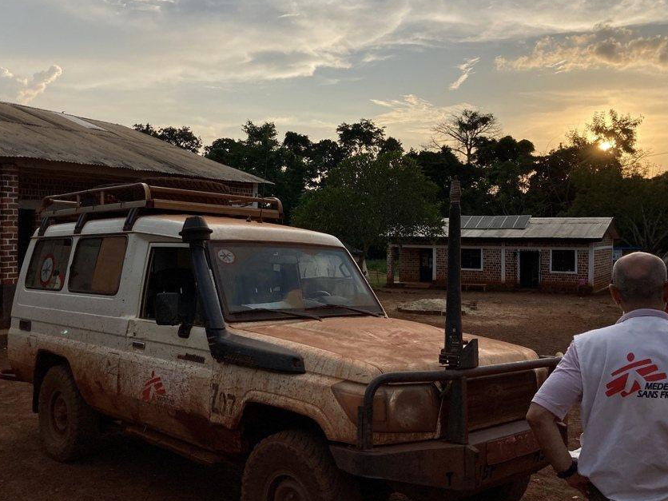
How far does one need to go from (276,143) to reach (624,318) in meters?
46.9

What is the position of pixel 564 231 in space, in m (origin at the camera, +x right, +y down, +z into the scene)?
(10.67, -0.89, 28.80)

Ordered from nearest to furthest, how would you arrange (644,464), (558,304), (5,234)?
(644,464) < (5,234) < (558,304)

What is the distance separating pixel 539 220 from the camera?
31.0m

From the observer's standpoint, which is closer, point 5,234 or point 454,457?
point 454,457

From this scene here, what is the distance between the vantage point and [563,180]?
48.0 meters

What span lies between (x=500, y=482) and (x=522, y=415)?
49 centimetres

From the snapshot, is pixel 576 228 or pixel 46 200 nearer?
pixel 46 200

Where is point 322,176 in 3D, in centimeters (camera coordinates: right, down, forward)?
(-102, -646, 5450)

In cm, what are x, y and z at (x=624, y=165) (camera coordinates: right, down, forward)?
(2284, -673, 4889)

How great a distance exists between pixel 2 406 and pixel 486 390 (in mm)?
6237

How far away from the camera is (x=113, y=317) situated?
4.67 metres

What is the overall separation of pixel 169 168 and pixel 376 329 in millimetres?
10867

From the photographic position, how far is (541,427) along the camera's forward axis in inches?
88.4

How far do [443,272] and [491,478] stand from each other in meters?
27.5

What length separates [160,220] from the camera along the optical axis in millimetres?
4510

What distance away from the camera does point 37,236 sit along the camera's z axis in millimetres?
5994

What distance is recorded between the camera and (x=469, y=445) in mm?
3040

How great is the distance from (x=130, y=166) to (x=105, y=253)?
8.24 metres

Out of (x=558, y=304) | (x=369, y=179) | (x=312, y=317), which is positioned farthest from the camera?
(x=369, y=179)

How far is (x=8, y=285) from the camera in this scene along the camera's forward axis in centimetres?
1166

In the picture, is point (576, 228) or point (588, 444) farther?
point (576, 228)

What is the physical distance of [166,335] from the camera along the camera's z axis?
4.20m
